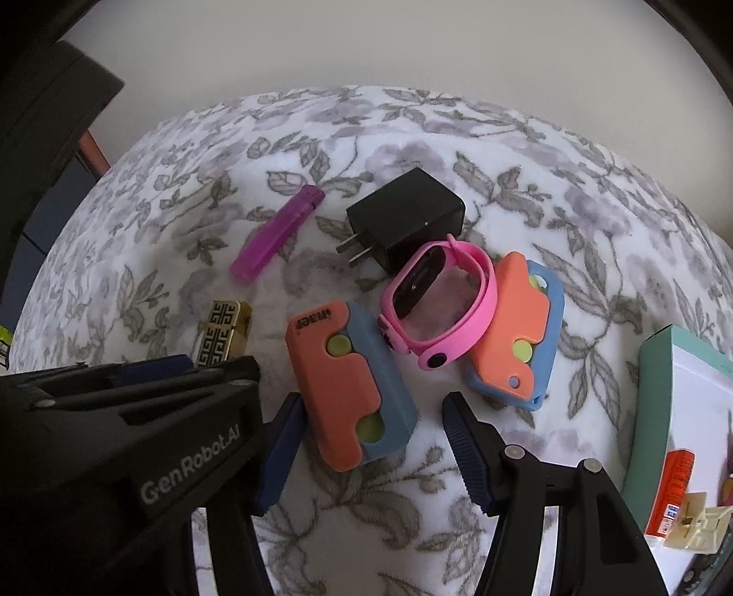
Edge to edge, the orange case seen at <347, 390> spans 4cm.
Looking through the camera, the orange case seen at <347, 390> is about 11cm away.
